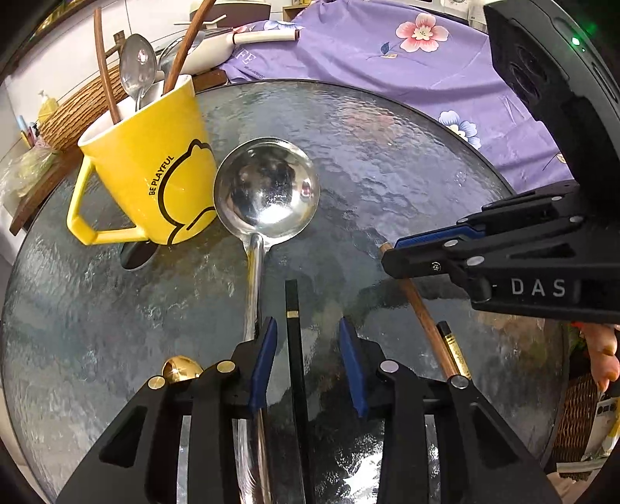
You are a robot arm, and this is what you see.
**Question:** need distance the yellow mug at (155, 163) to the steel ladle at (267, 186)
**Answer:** 0.069 meters

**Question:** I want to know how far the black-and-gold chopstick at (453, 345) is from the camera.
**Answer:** 0.111 meters

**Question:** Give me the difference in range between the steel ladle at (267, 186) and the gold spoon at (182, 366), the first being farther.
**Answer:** 0.032 meters

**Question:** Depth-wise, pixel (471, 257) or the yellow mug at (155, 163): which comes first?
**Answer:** pixel (471, 257)

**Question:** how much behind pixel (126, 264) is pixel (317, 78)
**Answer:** 0.347 meters

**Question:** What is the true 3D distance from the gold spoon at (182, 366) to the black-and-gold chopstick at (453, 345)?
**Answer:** 0.148 meters

